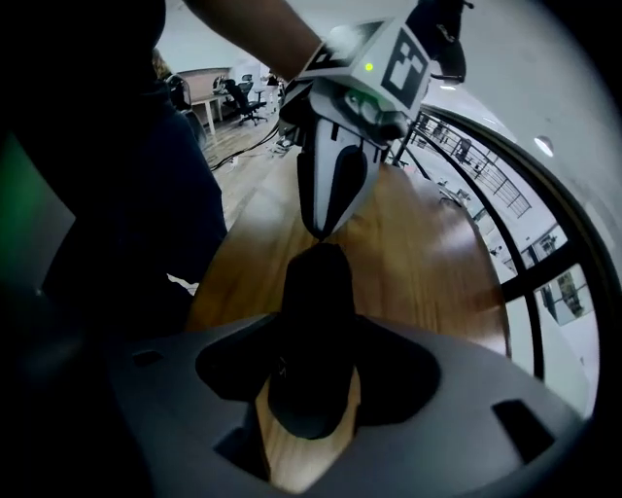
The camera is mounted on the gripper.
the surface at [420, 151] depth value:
340.4cm
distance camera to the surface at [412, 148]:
344.6cm
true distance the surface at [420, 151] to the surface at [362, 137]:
521.9cm
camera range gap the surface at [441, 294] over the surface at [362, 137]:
6.9cm
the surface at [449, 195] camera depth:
36.3cm
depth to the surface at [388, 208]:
27.2cm
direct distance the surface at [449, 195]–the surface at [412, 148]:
474.6cm
